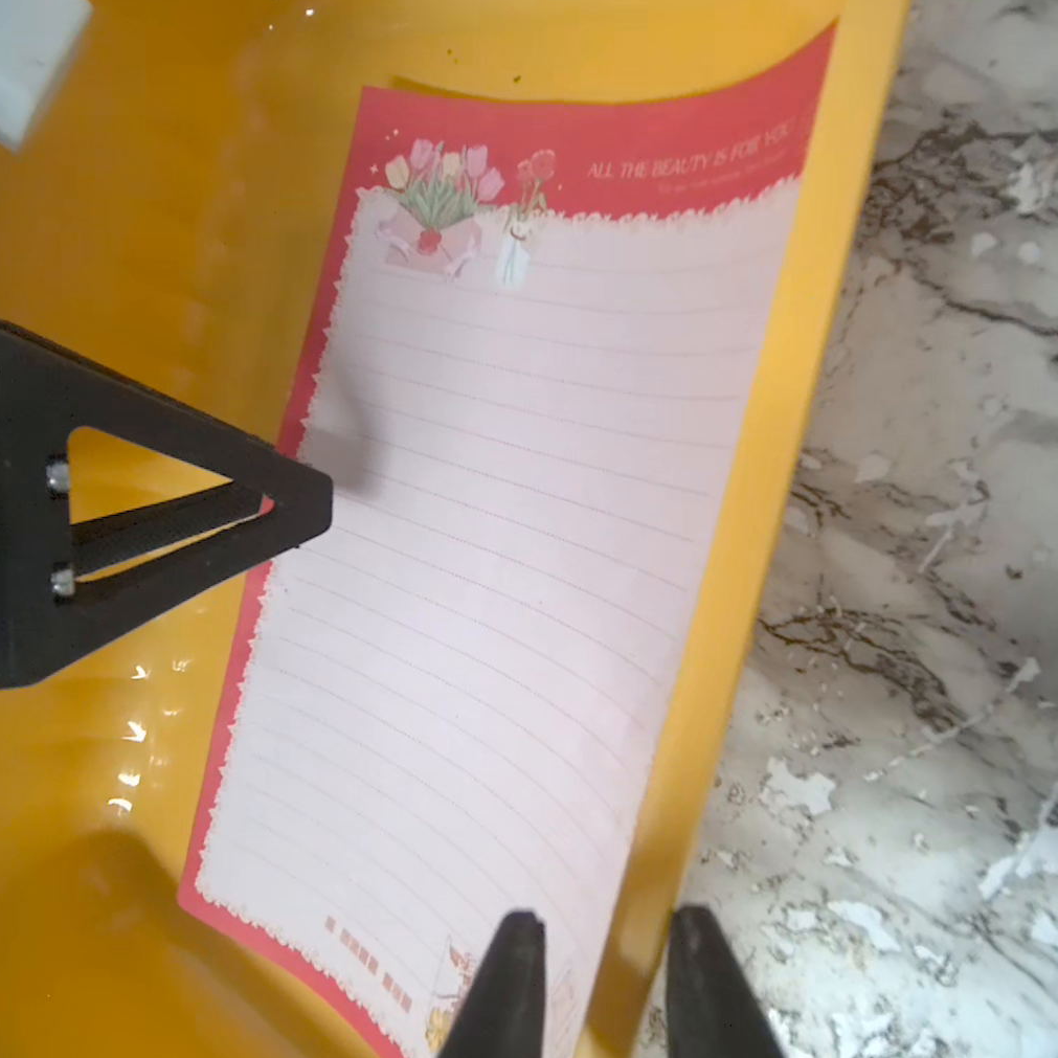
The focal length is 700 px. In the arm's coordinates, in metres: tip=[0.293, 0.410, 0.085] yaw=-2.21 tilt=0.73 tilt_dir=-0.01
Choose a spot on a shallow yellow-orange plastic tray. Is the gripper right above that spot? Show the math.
Shallow yellow-orange plastic tray: pixel (95, 1044)
Where the gripper would land: (603, 944)
Gap right in the image ≈ -0.191 m
Gap up in the image ≈ -0.077 m
Image right, in the arm's axes = (cos(yaw), sin(yaw)) = (cos(-2.21), sin(-2.21)) = (-0.597, -0.803)
Image up, in the arm's axes = (-sin(yaw), cos(yaw)) = (0.803, -0.597)
Move = gap right × image right + gap up × image up = -0.191 × (-0.597, -0.803) + (-0.077) × (0.803, -0.597) = (0.052, 0.199) m
Target = tip + move = (0.293, 0.410) + (0.052, 0.199) = (0.345, 0.609) m
Length of the move = √(0.052² + 0.199²) = 0.206 m
Lined up (within 0.02 m)? 0.206 ≥ 0.02, so no
